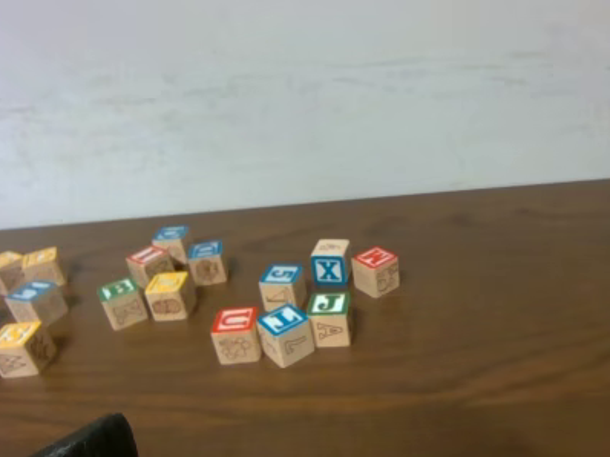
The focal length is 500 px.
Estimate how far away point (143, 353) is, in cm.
39.2
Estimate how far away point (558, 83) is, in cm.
55.6
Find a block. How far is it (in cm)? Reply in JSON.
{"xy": [284, 324], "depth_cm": 35.9}
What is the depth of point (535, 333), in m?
0.376
